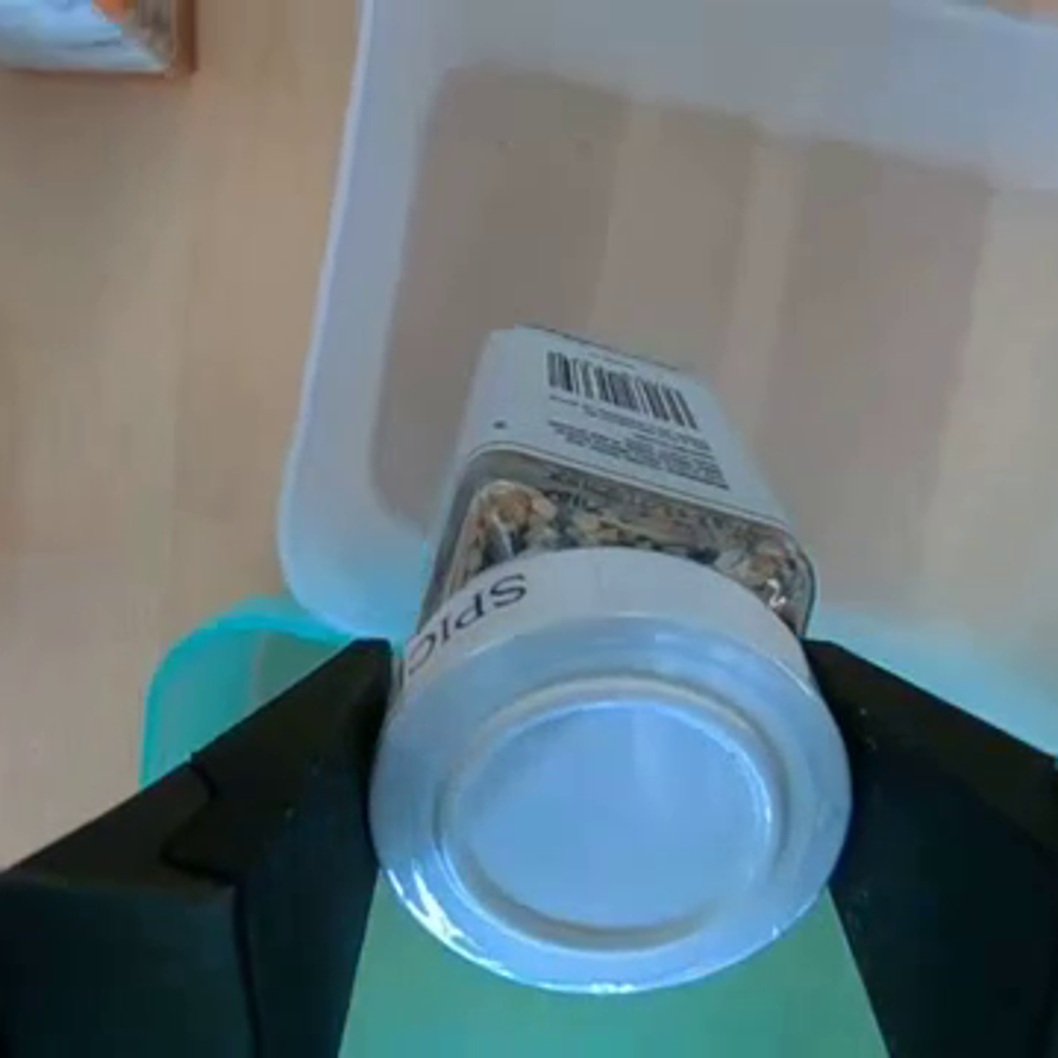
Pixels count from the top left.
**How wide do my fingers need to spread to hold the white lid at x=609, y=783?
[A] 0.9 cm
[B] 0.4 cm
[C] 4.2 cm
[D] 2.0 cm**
C

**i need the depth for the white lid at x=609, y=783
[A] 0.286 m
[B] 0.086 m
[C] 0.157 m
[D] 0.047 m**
B

